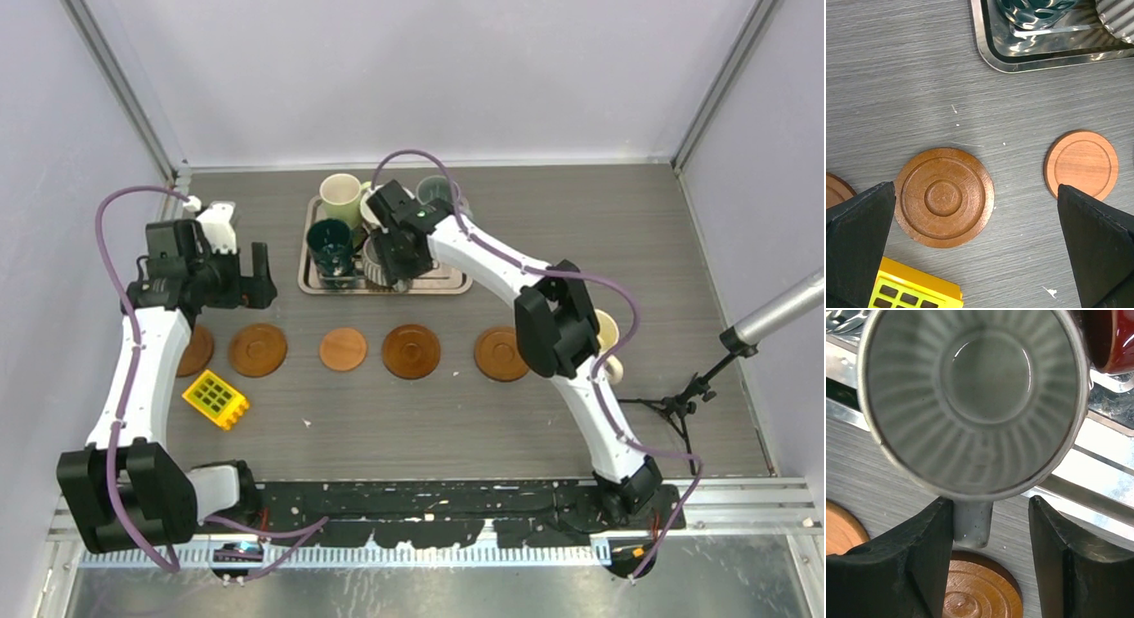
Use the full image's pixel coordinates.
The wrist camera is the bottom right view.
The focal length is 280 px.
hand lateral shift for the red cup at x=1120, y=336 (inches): 2 to the right
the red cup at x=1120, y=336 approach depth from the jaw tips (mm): 27
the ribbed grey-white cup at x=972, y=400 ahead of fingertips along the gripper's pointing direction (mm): 27
